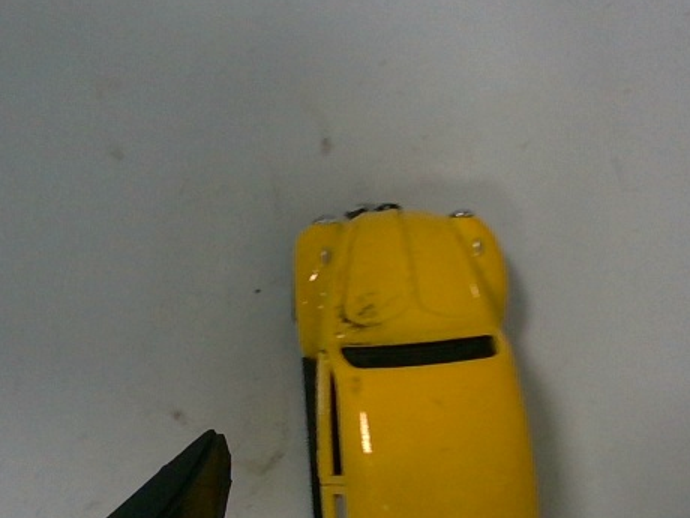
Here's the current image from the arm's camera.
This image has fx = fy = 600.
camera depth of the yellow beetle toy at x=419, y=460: 0.098m
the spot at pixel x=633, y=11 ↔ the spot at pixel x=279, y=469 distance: 0.169m
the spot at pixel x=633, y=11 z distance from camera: 0.182m
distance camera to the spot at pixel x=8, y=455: 0.130m
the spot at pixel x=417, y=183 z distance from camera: 0.155m
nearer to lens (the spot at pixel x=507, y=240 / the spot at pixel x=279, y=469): the spot at pixel x=279, y=469
